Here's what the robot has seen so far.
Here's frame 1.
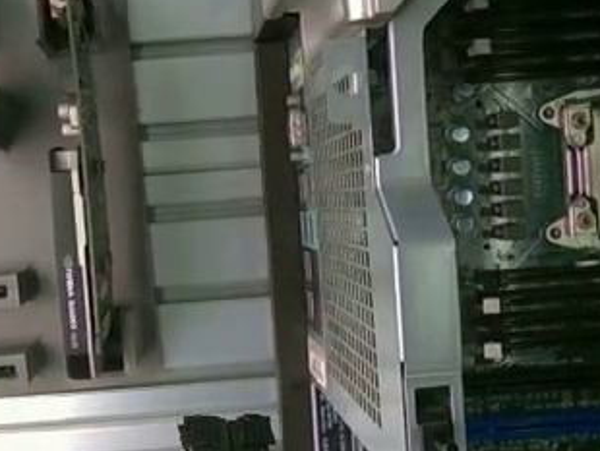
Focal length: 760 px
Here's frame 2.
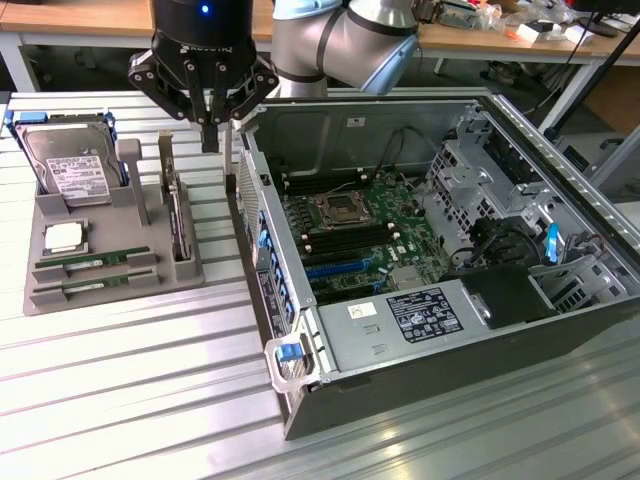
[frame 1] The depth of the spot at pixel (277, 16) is 31 cm.
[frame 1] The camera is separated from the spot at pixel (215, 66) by 37 cm.
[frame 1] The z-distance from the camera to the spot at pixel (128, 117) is 36 cm.
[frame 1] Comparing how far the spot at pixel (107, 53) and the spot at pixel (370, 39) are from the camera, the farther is the spot at pixel (107, 53).
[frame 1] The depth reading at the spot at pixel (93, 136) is 31 cm.
